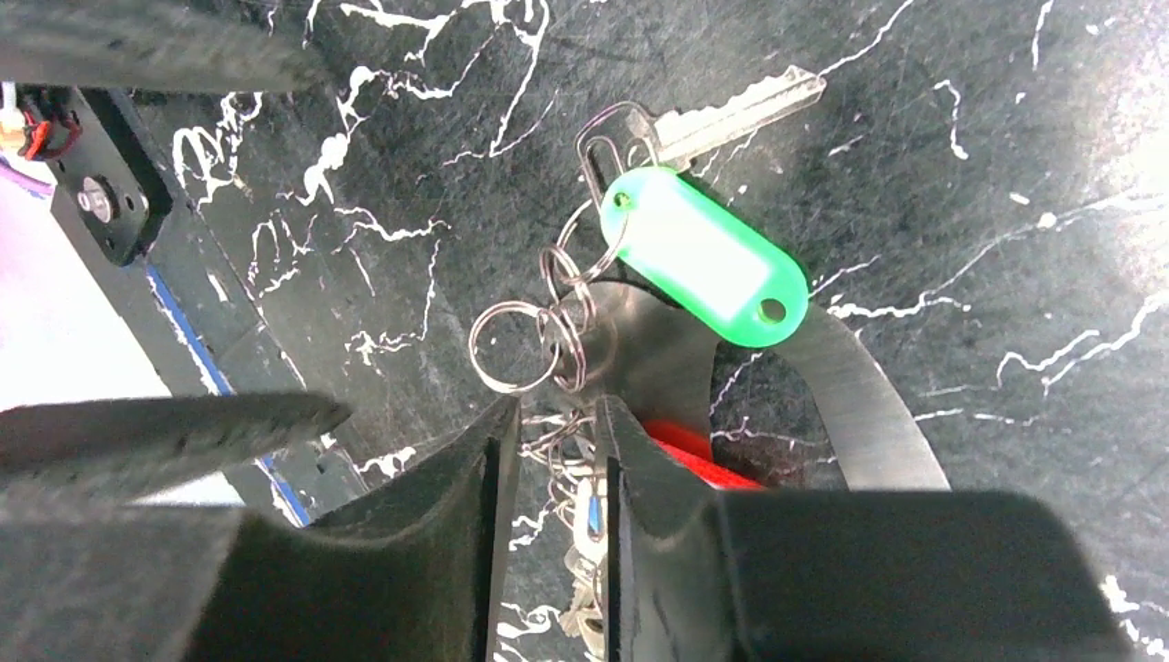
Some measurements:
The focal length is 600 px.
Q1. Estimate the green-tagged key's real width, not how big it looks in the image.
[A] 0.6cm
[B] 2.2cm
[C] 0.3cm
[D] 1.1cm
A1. [B] 2.2cm

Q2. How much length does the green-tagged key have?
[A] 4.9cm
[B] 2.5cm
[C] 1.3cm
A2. [A] 4.9cm

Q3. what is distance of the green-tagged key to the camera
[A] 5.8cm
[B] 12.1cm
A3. [B] 12.1cm

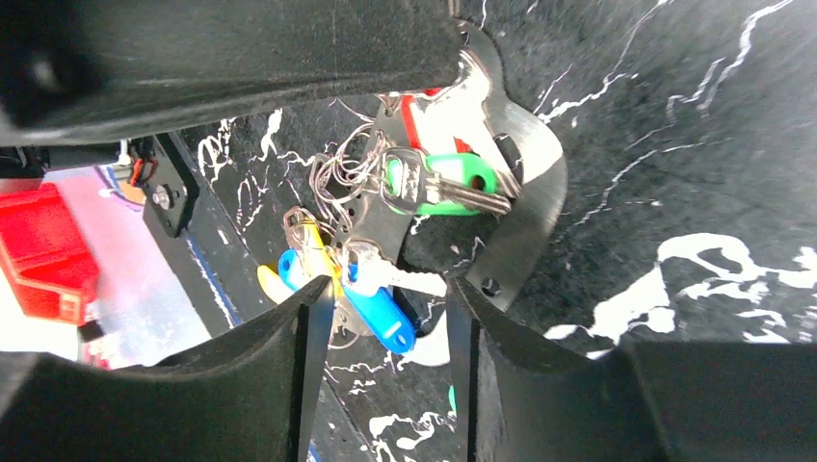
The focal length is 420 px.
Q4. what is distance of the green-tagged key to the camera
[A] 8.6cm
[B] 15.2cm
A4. [B] 15.2cm

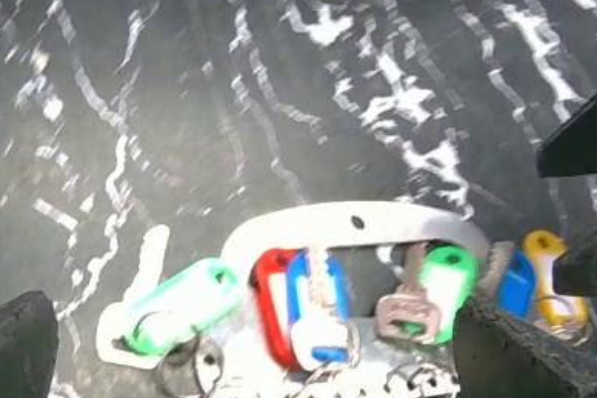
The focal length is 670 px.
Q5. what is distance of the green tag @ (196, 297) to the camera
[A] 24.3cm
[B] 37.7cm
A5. [A] 24.3cm

